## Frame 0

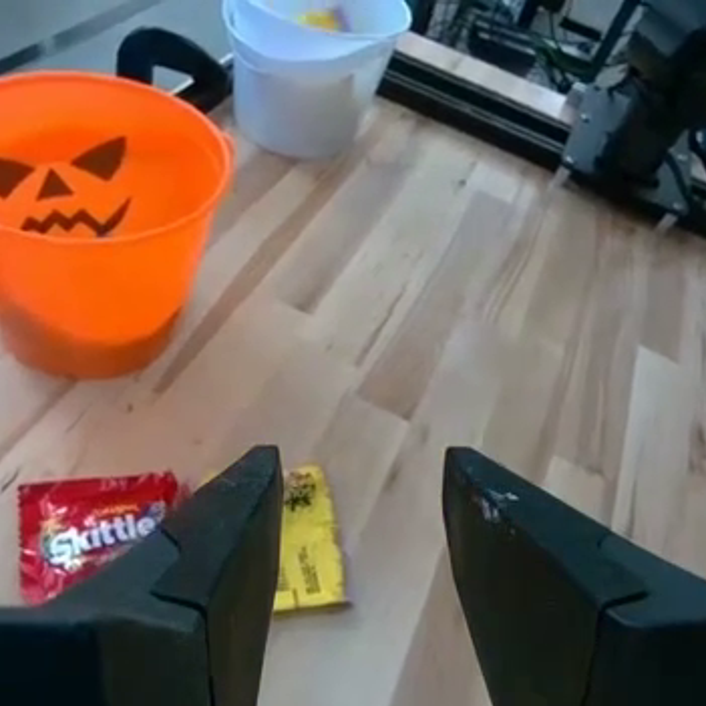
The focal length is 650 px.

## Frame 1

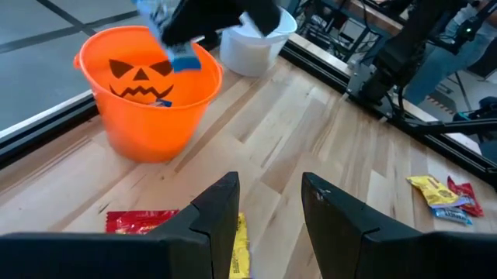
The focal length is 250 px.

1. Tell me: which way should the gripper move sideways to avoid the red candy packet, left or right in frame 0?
right
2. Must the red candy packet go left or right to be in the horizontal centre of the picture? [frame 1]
right
